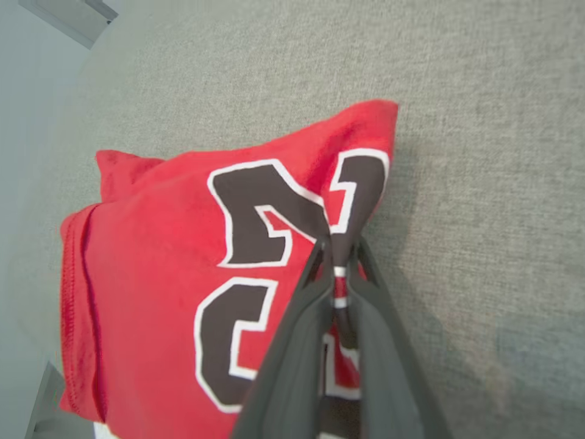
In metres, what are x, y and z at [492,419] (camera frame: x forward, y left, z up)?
(0.081, -0.059, -0.060)

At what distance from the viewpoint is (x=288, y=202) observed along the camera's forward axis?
0.121 meters

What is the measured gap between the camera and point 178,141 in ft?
0.723

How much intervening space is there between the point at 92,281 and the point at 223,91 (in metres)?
0.146

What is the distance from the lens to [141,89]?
0.284 meters

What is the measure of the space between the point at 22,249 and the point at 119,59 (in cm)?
24.5

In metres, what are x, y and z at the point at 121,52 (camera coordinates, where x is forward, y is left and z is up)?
(0.354, 0.193, 0.189)

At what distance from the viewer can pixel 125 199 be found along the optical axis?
0.201 meters

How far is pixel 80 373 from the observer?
7.29 inches

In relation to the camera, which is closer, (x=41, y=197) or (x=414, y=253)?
(x=414, y=253)

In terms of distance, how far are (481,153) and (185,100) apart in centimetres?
20.6

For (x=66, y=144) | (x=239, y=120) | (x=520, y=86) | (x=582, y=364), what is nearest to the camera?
(x=582, y=364)

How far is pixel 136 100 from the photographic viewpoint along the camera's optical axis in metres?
0.283

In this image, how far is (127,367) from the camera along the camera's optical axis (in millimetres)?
164

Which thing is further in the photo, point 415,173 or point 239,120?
point 239,120

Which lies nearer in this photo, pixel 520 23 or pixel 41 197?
pixel 520 23

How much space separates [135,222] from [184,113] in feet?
0.297

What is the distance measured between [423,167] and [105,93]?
1.181 ft

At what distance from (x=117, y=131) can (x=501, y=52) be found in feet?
0.985

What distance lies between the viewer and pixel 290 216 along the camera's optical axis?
0.405ft

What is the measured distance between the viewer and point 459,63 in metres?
0.114

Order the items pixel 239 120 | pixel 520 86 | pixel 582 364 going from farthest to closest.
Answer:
pixel 239 120 → pixel 520 86 → pixel 582 364

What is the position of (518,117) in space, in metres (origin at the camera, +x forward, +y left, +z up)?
(0.096, -0.080, 0.036)
